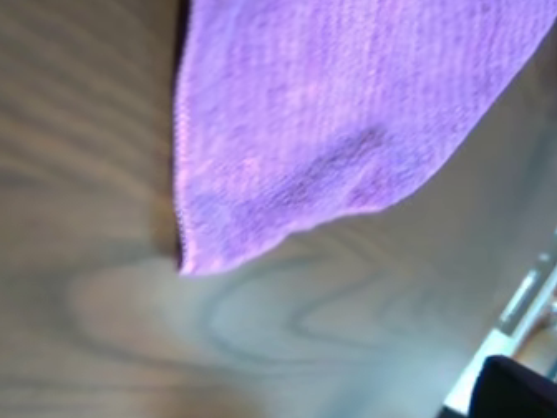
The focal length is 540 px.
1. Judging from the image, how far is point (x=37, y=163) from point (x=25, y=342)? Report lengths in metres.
0.072 metres
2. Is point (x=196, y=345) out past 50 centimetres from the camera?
no
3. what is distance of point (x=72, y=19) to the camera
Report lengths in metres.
0.140 metres
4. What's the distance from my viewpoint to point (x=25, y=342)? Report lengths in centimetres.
18.6 centimetres
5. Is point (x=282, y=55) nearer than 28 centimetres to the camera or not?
yes
